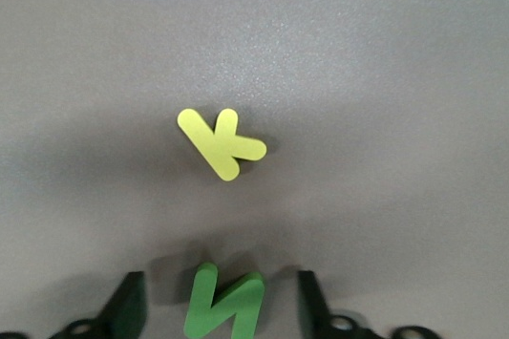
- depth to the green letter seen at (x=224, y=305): 15 cm.
